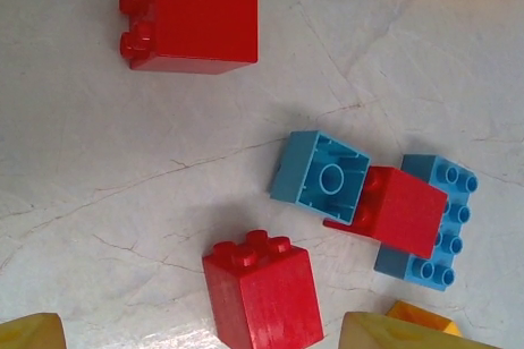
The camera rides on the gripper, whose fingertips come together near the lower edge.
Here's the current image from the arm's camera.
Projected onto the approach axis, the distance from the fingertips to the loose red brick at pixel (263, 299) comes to 58 mm.
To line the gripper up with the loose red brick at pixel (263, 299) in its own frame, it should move 24 mm right and 42 mm down.
